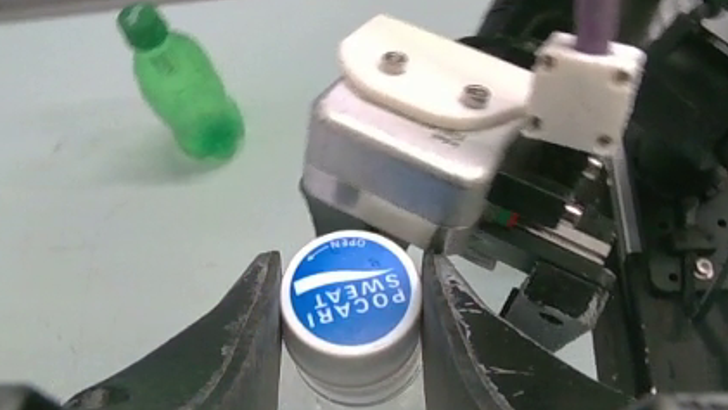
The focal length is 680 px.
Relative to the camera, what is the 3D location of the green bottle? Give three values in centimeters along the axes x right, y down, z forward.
(-14.2, -8.4, 51.7)
